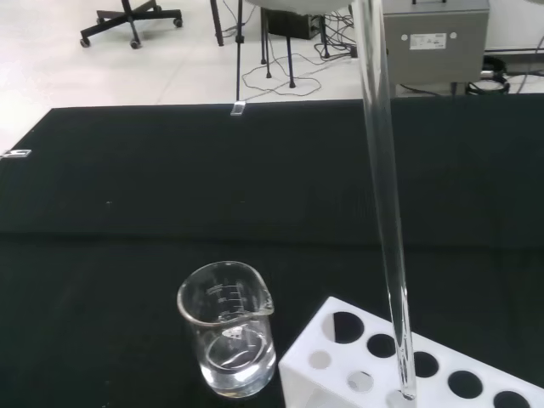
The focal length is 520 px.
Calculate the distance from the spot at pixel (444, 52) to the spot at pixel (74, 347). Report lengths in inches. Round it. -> 79
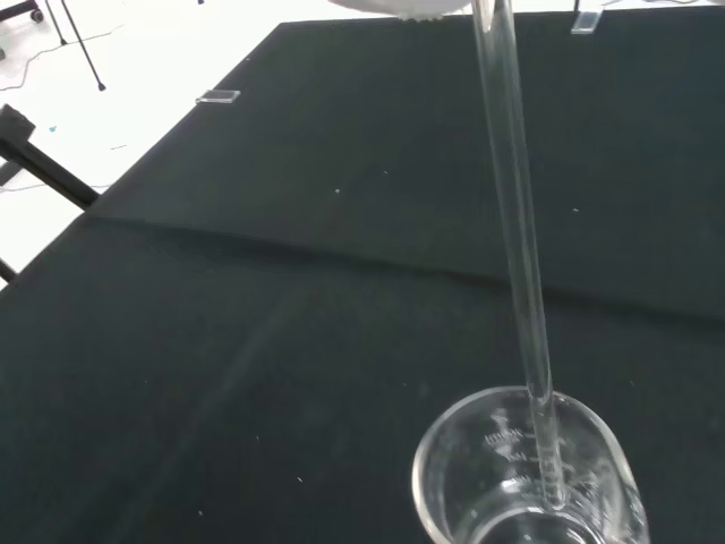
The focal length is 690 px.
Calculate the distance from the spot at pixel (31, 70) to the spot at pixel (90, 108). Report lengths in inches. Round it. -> 25
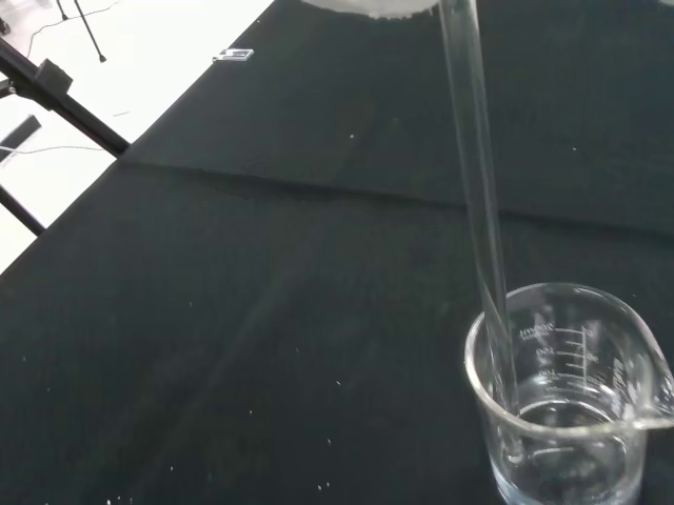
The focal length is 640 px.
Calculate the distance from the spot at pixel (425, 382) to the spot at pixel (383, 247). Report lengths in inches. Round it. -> 4
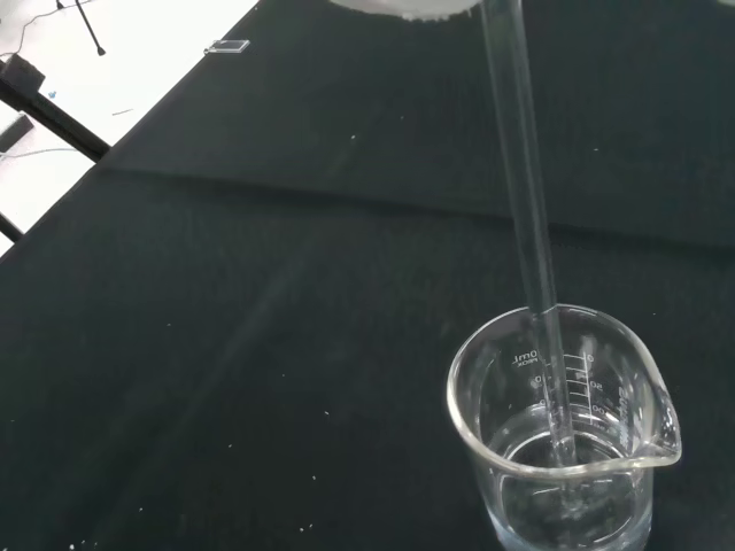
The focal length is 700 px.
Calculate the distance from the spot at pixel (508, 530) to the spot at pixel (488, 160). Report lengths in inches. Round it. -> 11
